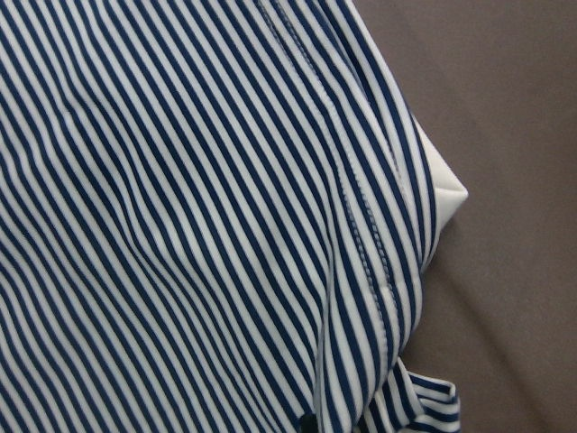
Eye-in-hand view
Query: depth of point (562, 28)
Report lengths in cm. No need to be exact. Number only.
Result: 18
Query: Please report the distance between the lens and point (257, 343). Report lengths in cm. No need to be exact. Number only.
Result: 17
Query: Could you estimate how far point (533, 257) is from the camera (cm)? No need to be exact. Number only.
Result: 17
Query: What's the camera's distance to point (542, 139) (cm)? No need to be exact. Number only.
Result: 17
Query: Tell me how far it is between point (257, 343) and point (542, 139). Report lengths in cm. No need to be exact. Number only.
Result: 14
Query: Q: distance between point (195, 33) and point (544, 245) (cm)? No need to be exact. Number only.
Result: 17
